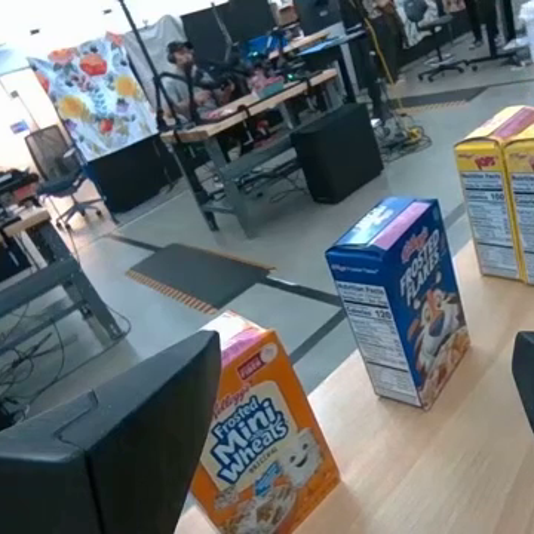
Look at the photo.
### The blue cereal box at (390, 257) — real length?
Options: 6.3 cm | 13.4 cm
13.4 cm

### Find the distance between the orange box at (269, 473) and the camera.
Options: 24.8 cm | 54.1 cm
24.8 cm

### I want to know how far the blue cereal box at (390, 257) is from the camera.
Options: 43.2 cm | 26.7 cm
26.7 cm

